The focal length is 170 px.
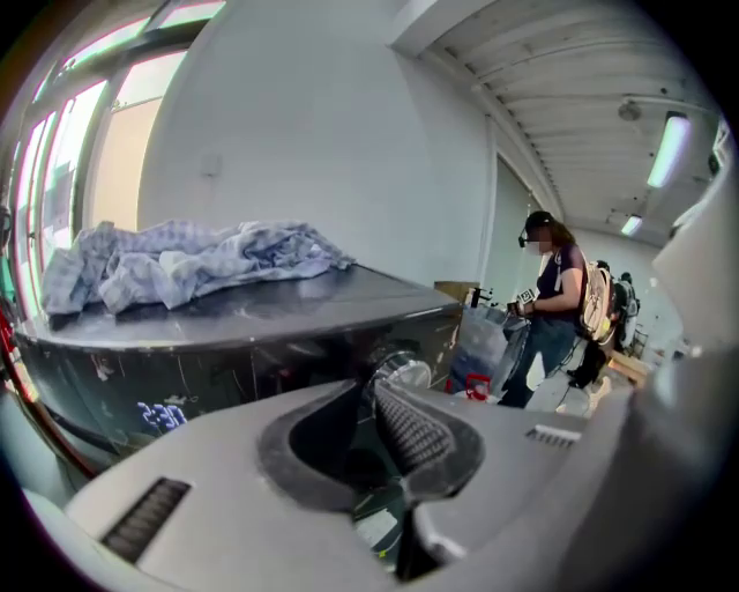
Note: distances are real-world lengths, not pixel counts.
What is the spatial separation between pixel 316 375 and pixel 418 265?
1073 millimetres

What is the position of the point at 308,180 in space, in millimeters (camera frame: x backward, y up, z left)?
(-669, 511, 263)

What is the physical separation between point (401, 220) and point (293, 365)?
99.4 centimetres

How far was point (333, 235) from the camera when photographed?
2.613 ft

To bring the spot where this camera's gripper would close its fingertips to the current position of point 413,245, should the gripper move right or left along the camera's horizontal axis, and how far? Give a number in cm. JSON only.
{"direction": "right", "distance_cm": 27.4}

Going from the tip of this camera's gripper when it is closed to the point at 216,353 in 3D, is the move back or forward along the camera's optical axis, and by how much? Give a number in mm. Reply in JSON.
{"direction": "back", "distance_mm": 33}

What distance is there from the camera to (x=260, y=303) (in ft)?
0.448

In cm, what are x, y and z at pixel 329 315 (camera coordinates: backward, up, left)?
(-12.8, -1.5, 2.9)

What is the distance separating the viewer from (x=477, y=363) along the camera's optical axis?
42.58 inches

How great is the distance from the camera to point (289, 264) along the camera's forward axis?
240 millimetres

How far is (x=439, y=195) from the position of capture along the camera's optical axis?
1.009 meters

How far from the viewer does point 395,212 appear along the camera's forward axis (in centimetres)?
90.7

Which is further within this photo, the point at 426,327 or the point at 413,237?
the point at 413,237

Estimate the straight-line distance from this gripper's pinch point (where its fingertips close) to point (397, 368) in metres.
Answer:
0.028

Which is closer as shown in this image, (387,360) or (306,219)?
(387,360)

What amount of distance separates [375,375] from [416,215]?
1043mm

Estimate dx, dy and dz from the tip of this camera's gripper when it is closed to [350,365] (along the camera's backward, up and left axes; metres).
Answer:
(-0.016, 0.000, 0.021)

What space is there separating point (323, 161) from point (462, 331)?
139.2 centimetres

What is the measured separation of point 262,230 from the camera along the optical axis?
0.666 ft

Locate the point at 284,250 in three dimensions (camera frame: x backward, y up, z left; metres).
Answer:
(-0.227, 0.064, 0.118)

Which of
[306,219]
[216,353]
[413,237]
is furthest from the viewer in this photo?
[413,237]

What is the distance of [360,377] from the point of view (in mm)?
129

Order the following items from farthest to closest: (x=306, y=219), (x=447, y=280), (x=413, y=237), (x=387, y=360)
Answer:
(x=447, y=280), (x=413, y=237), (x=306, y=219), (x=387, y=360)

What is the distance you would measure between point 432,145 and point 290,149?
86.5 centimetres

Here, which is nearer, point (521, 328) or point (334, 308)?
point (334, 308)

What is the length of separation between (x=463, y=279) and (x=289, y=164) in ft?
4.719

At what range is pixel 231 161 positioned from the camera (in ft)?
1.625
